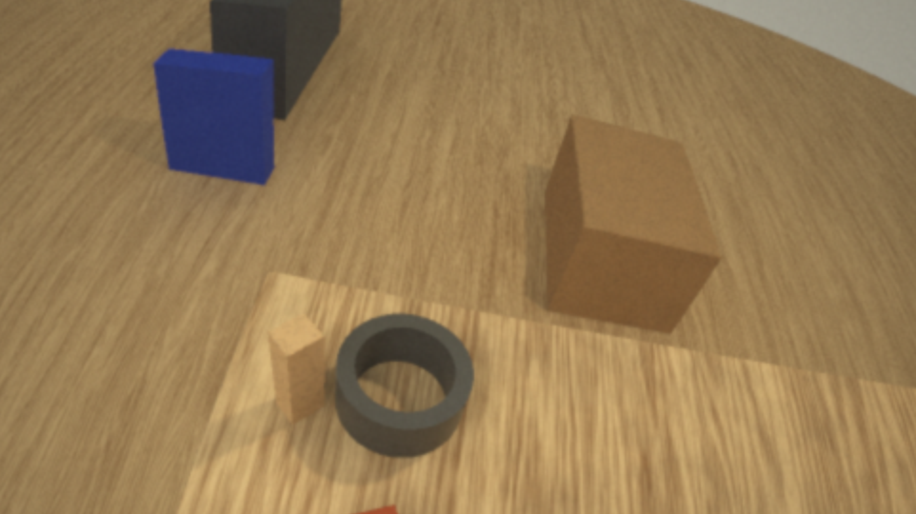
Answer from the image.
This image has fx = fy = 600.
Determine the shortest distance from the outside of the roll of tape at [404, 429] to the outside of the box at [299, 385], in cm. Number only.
0.9
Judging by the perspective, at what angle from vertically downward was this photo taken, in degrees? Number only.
46
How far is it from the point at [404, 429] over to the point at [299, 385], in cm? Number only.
8.0
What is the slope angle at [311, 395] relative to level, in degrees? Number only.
90
